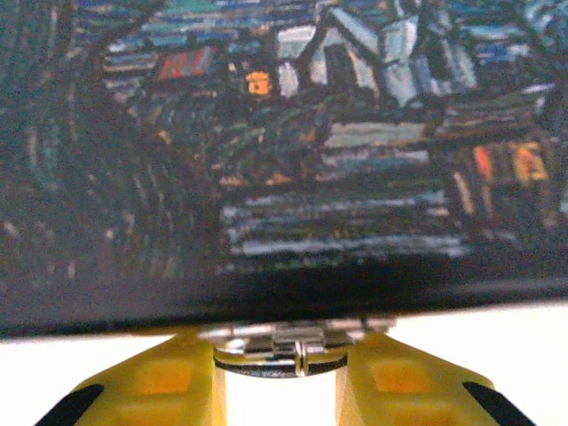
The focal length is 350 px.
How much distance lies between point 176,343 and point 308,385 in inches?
3.74

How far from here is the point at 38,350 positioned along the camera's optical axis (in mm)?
157

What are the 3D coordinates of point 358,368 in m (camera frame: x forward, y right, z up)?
(0.067, 0.016, -0.030)

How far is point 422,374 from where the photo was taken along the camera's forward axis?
6.7 centimetres

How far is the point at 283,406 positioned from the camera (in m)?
0.151

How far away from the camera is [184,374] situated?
7.0 cm

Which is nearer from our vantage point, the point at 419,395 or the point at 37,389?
the point at 419,395

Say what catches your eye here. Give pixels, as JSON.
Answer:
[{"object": "padlock", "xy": [288, 336]}]

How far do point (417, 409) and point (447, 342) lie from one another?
110 mm

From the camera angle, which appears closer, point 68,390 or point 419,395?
point 419,395

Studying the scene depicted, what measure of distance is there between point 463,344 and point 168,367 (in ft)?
0.438

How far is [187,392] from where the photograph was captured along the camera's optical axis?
2.35 inches

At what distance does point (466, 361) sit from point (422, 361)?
10.3 centimetres

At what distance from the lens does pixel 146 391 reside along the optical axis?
2.58 inches

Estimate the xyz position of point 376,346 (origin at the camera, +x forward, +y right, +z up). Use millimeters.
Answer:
(77, 22, -29)

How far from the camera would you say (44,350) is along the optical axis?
0.157 metres

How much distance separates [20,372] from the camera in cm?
15.6
